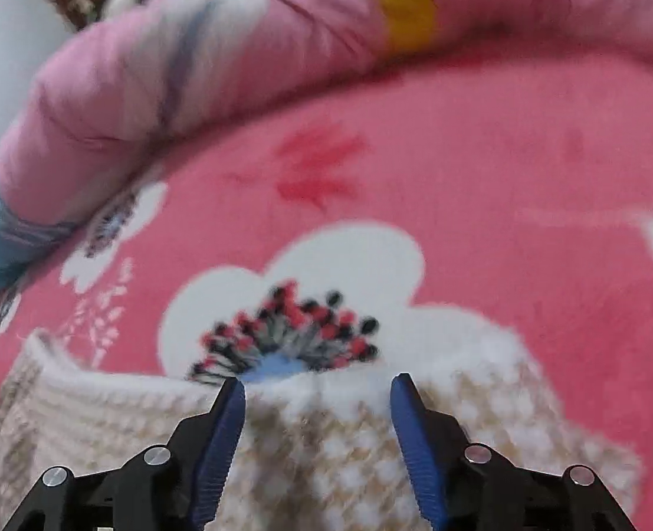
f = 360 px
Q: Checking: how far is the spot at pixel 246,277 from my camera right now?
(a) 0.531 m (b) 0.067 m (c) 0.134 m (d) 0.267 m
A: d
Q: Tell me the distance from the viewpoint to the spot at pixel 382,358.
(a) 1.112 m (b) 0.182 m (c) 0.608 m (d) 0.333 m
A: b
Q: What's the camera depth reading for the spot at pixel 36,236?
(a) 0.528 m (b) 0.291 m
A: a
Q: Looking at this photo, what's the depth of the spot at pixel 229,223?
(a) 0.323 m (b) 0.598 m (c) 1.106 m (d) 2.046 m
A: a
